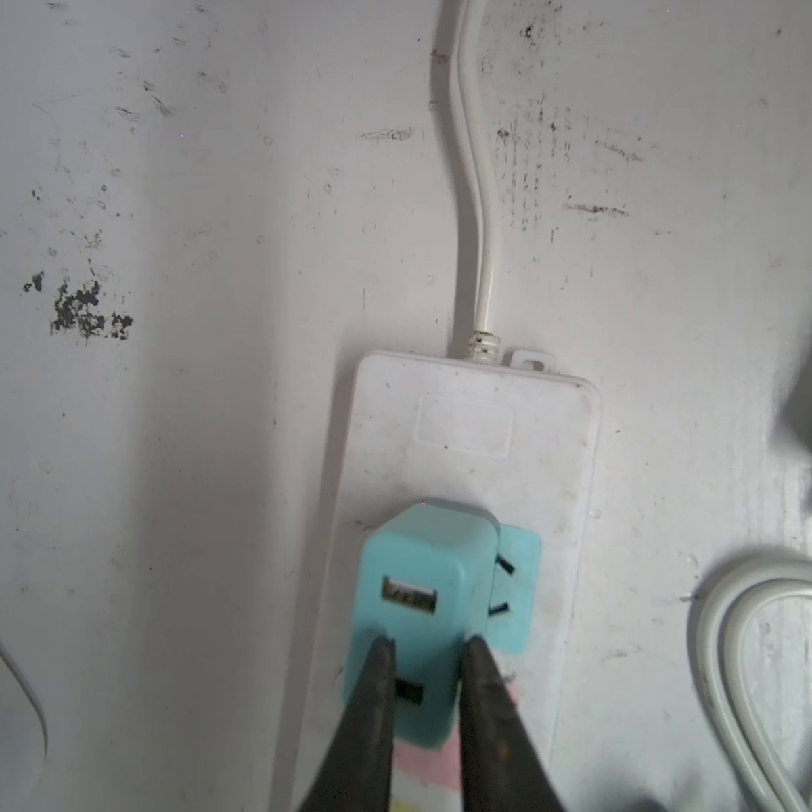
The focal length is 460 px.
- Suppose both were swapped for identical balls at the same spots. Which ball would appear tinier, the white power strip at (476, 435) or the blue plug at (427, 562)?
= the white power strip
- When painting this scene from back to front, would the white power strip at (476, 435) be painted before the blue plug at (427, 562)?
= yes
